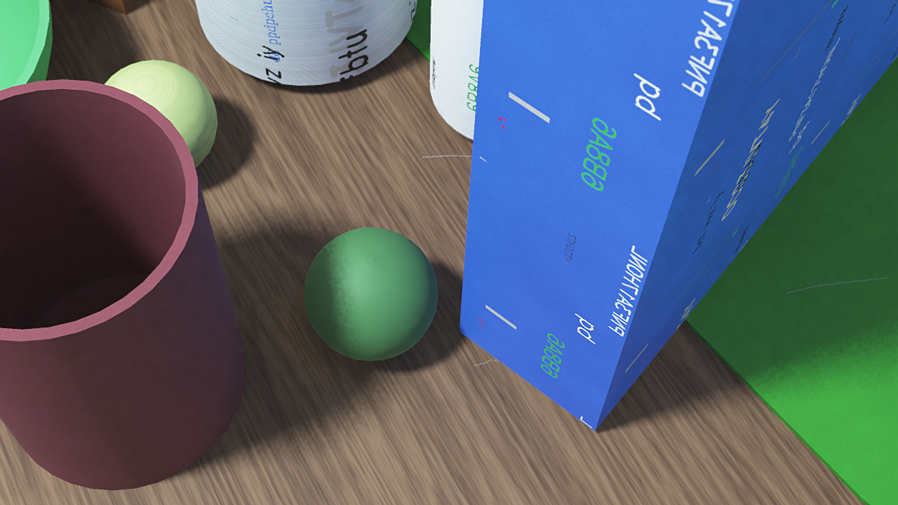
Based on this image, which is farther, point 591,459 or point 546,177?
point 591,459

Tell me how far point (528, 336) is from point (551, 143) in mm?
96

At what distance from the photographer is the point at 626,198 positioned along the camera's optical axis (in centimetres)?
28.1

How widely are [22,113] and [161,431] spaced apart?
0.307 ft

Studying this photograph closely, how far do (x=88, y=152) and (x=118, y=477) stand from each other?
9.5 cm

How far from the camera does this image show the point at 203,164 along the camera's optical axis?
43.2 centimetres

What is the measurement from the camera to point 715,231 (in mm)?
347

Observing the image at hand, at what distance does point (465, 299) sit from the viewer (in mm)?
379

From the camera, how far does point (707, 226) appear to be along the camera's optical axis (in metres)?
0.329

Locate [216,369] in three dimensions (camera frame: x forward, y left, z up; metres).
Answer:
(0.354, 0.065, -0.033)

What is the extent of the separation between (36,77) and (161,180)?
0.077 meters

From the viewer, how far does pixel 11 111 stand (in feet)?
1.062

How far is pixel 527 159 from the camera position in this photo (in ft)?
0.976

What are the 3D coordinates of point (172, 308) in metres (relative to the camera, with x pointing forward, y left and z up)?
(0.308, 0.067, -0.014)

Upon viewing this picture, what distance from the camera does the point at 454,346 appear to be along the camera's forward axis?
400 mm

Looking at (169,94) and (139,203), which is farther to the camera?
(169,94)

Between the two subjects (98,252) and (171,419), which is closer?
(171,419)
